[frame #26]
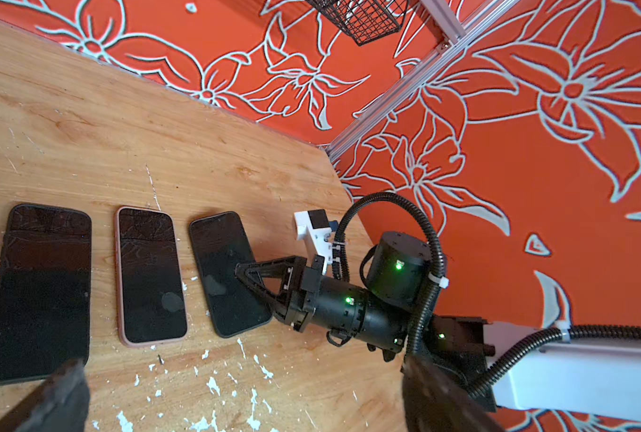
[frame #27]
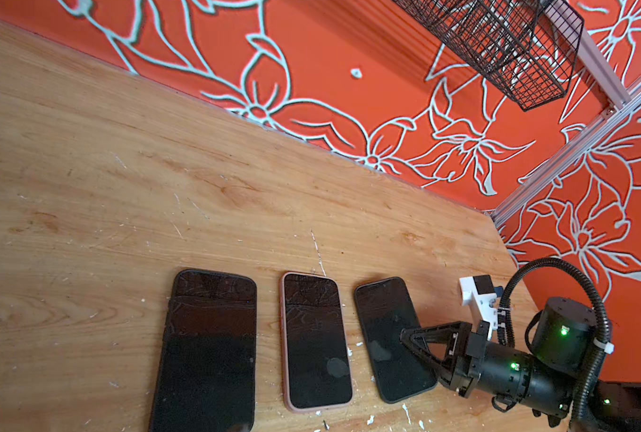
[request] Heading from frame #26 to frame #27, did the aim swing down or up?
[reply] up
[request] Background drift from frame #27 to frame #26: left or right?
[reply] left
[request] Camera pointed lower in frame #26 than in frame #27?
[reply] yes
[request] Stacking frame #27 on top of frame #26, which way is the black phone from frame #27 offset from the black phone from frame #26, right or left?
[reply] right
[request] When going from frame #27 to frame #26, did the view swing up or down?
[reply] down
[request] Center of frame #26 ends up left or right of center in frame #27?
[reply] right
